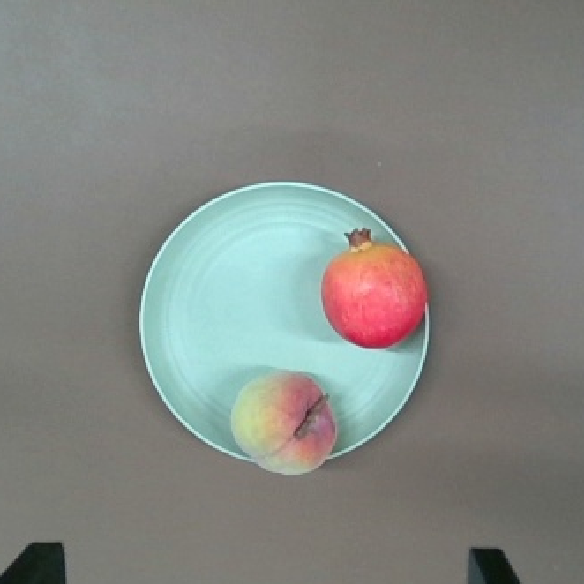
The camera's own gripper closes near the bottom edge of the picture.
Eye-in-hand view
### In the gripper's frame of reference, is the green plate at pixel (x=233, y=283) up or down from the jaws' axis, and how much?
4 centimeters up

### For alignment with the green plate at pixel (x=233, y=283), what lateral step should the arm take?
5 centimeters to the left

### Is the red fruit at pixel (x=374, y=292) found on the right side of the jaws from the camera's view? Return a boolean.
true

### Suppose you drive the end effector forward by 60 centimeters. Would you still come up short of the red fruit at pixel (x=374, y=292)? Return a boolean.
false

### is it lined up with the peach at pixel (x=284, y=426) within 3 centimeters or not
Return a boolean.
false

